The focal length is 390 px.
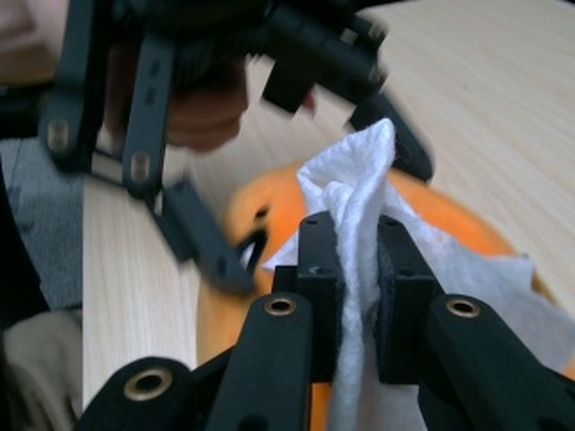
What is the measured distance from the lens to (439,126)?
0.32m

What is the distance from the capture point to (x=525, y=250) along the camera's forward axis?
0.23 meters

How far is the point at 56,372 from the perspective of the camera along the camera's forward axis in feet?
0.95

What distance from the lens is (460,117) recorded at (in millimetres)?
325

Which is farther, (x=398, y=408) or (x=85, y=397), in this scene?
(x=85, y=397)

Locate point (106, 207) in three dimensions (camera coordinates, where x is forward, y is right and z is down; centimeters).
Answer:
(27.7, -12.5, -0.6)

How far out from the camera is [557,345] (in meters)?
0.10

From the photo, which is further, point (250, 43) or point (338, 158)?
point (250, 43)

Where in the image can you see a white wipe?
[351, 193]

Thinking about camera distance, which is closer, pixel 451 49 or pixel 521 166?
pixel 521 166

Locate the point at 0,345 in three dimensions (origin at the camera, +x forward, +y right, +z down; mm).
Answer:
(300, -212, 97)

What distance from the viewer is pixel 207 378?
0.207 feet

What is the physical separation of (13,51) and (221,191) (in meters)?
0.14

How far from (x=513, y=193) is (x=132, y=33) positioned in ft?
0.81

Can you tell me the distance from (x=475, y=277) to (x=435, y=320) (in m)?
0.05

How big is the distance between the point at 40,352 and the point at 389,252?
314 mm

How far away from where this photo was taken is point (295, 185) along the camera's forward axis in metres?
0.14

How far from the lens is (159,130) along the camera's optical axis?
120mm
